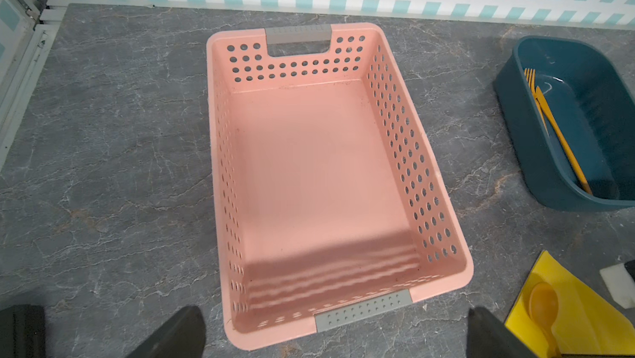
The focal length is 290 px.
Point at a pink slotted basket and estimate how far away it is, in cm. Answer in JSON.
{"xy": [340, 239], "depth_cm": 32.7}
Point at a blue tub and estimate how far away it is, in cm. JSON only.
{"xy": [597, 114], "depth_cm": 43.7}
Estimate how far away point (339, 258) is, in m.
0.318
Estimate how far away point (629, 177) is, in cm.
39.2
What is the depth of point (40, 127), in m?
0.339
